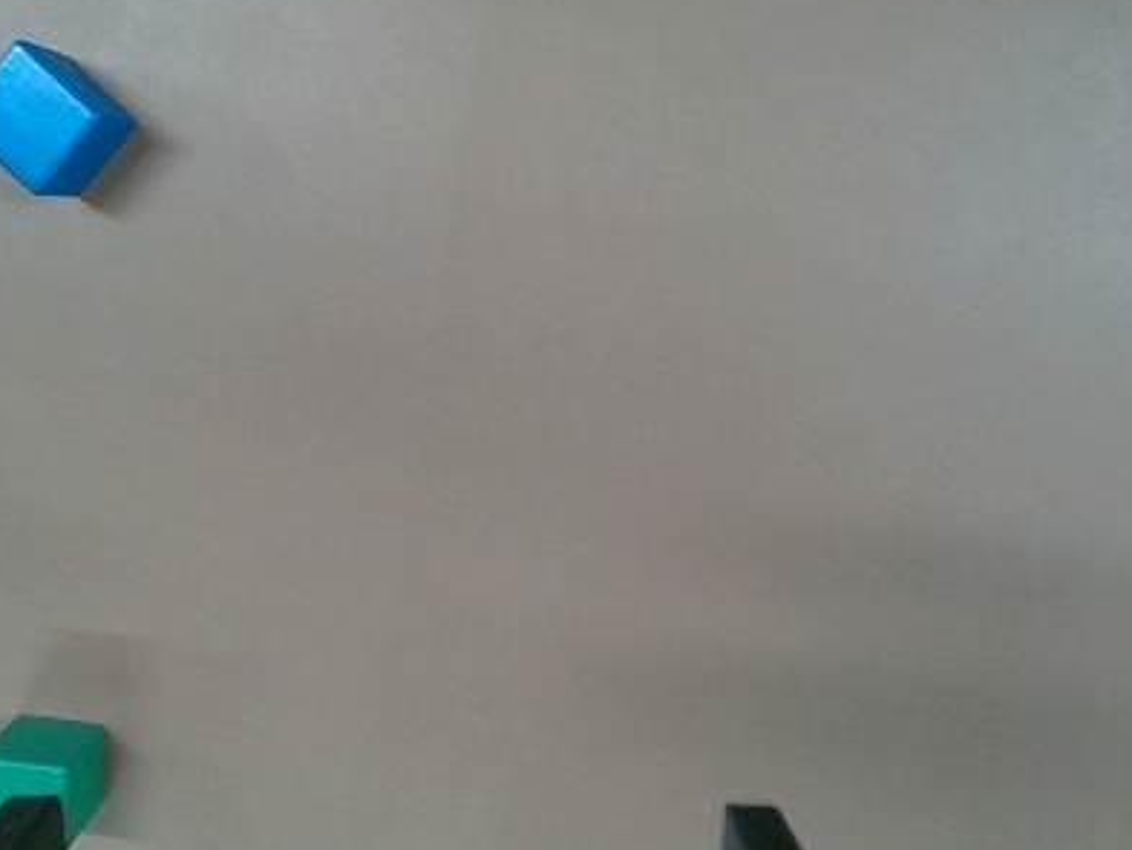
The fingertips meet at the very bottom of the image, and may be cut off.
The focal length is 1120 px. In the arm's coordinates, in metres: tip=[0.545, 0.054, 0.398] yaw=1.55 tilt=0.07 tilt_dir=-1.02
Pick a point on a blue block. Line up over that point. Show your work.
Blue block: pixel (41, 116)
Going straight down, the gripper lands at: (499, 418)
Offset right in the picture ≈ -0.202 m
Offset up in the picture ≈ 0.146 m
Picture right, in the arm's axes = (cos(yaw), sin(yaw)) = (cos(1.55), sin(1.55)) = (0.021, 1.000)
Picture up, in the arm's axes = (-sin(yaw), cos(yaw)) = (-1.000, 0.021)
Move = offset right × picture right + offset up × picture up = -0.202 × (0.021, 1.000) + 0.146 × (-1.000, 0.021) = (-0.150, -0.199) m
Goal = tip + move = (0.545, 0.054) + (-0.150, -0.199) = (0.395, -0.145) m
Distance to move = √((-0.150)² + (-0.199)²) = 0.249 m
Lined up already (within 0.02 m)? 0.249 ≥ 0.02, so no
